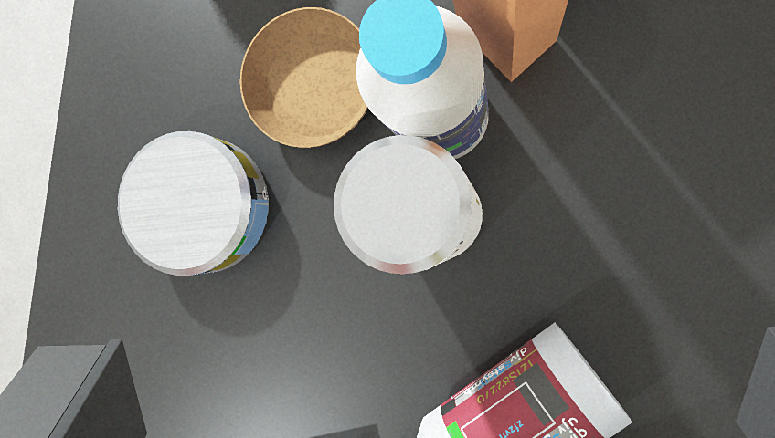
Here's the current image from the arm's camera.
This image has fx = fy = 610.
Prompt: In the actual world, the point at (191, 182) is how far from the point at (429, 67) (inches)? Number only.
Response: 7.5

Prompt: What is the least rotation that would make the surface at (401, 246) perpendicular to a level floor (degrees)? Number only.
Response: 90

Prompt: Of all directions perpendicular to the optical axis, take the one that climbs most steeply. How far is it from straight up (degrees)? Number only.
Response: 79

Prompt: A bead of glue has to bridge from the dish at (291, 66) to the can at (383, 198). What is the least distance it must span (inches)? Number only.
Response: 1.6

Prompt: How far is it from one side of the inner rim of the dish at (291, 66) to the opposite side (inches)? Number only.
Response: 3.1

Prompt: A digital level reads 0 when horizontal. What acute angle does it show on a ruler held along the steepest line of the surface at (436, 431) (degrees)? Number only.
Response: 54

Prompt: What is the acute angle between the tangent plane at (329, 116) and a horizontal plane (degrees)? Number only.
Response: 0

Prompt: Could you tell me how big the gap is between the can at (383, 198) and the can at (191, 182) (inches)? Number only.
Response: 3.0

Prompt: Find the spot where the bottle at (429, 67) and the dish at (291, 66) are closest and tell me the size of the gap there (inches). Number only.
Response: 0.4

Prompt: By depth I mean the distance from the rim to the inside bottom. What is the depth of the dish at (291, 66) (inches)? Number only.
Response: 0.7

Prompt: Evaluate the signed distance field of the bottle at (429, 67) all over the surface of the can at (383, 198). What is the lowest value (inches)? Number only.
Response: 0.2

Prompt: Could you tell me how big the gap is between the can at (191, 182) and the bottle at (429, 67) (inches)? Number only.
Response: 3.5

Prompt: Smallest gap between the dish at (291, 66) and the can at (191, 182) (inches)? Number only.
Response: 0.8

